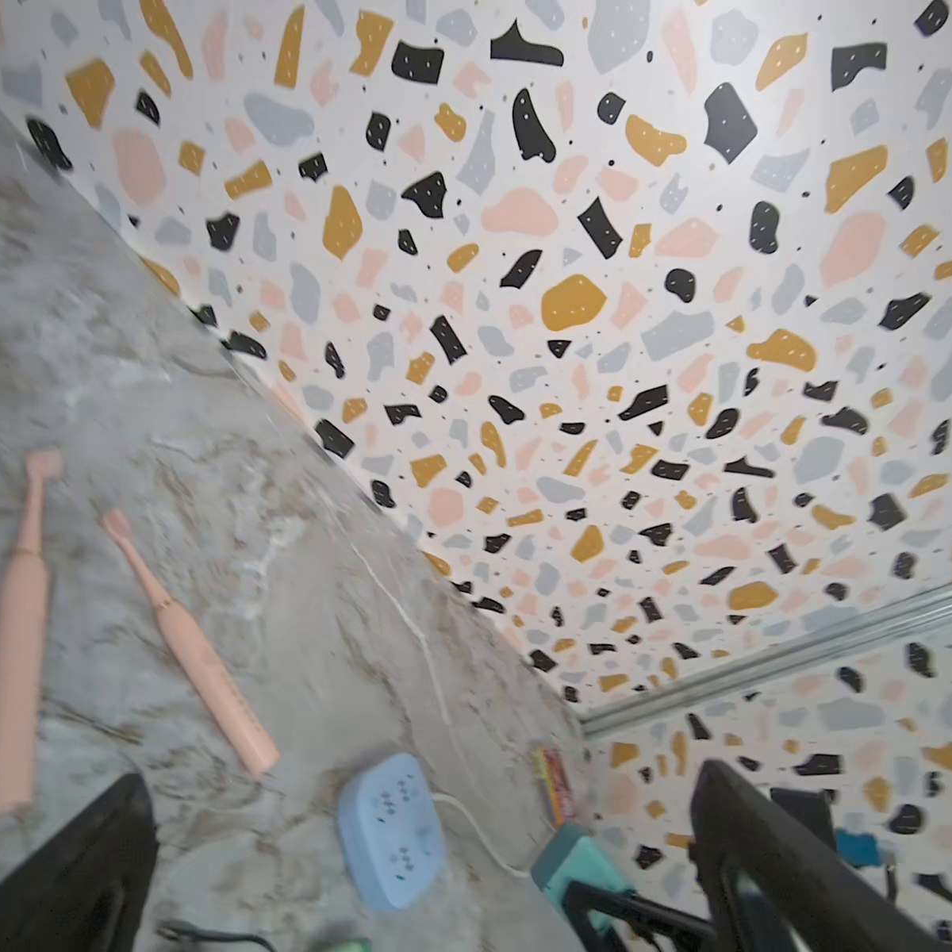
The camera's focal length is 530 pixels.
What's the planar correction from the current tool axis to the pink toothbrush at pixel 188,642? left by 6.4 in and down by 6.9 in
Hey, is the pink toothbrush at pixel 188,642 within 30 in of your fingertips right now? yes
